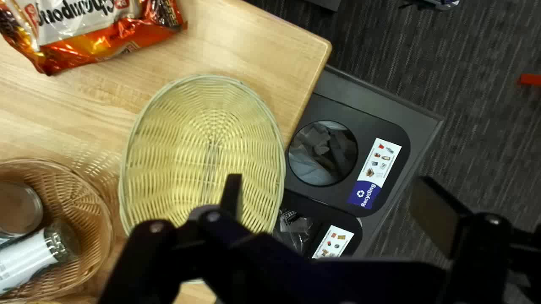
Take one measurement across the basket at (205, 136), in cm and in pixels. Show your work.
True size ≈ 16.0 cm
Edge pixels: (123, 155), (284, 152)
Size in the image = √((284 - 123)² + (155 - 152)²) = 161 px
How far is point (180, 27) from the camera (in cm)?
30.5
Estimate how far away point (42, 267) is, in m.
0.333
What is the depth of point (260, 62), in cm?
33.8
